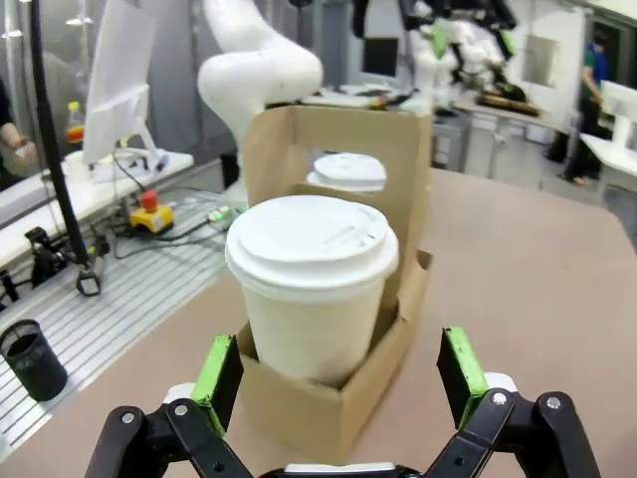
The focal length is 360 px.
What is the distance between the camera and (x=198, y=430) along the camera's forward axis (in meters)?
0.085

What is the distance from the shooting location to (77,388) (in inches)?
16.91

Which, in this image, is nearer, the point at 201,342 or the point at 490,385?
the point at 490,385

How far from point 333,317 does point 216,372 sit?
0.074m

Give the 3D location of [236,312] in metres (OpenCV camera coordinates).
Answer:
(-0.090, 0.072, 0.385)

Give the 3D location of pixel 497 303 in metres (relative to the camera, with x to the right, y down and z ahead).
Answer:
(0.209, 0.066, 0.387)

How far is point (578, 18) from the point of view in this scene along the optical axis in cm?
382.8

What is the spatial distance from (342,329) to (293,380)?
51 millimetres

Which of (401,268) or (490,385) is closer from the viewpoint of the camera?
(490,385)

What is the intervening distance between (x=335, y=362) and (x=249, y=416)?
0.116 metres

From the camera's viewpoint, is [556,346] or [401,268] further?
[556,346]

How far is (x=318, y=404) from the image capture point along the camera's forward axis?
201 millimetres

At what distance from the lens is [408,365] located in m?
0.317

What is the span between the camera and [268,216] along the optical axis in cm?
18.7

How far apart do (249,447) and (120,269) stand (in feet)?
1.965

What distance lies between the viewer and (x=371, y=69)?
9.557 feet

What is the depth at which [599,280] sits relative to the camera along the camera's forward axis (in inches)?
16.27
